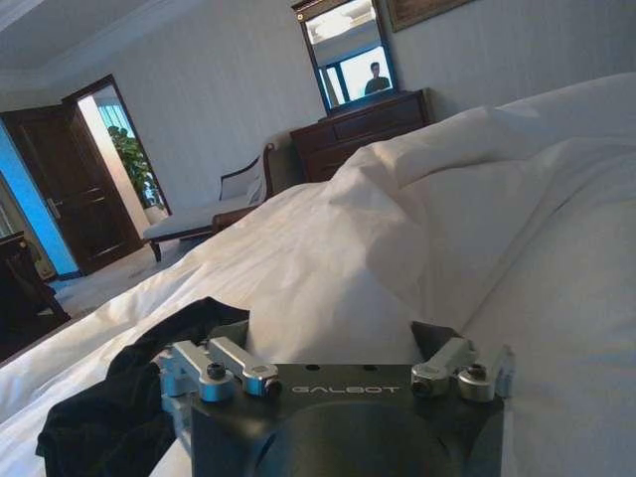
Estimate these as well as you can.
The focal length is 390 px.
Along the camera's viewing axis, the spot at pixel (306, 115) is 375 centimeters out.
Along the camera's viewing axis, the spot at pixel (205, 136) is 423 centimeters out.
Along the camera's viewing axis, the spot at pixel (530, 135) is 55 centimeters out.
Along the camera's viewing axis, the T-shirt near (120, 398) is 47 centimeters out.
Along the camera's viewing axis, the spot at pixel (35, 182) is 431 centimeters out.
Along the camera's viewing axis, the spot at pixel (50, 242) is 446 centimeters out.
